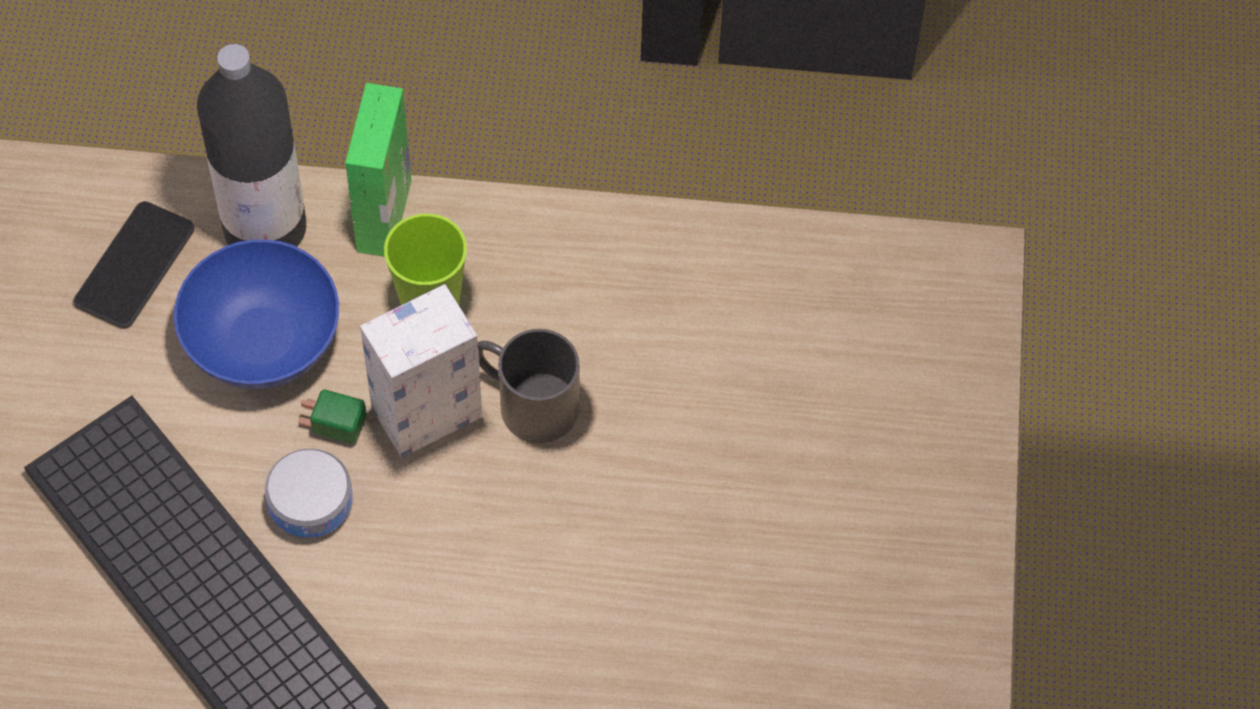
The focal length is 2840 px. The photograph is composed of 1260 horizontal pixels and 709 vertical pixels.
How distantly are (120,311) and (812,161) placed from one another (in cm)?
140.8

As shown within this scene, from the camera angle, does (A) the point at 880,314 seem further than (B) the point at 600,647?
Yes

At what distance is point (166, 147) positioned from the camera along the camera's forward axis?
4.06 meters

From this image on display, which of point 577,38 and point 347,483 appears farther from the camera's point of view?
point 577,38

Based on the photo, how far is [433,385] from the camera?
2760 millimetres

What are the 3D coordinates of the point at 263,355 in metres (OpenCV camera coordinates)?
(-0.374, 0.002, 2.900)

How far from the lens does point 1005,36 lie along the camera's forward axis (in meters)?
4.17

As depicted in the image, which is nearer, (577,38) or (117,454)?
(117,454)

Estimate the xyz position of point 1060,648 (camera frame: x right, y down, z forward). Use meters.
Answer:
(0.563, 0.384, 3.712)

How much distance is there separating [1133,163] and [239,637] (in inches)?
71.25

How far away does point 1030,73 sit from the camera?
4.14 m

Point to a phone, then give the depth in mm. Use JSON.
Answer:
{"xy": [134, 265], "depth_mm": 2943}

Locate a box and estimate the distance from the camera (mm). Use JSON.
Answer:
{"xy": [378, 167], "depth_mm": 2808}

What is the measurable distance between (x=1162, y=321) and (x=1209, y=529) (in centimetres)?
31.9

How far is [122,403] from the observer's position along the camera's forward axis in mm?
2860

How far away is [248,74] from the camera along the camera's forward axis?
2.72m

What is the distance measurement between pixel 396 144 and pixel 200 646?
0.54 meters

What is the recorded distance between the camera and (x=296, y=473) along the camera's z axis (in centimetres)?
280.3

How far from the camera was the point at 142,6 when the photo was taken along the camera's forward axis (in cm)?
417.1
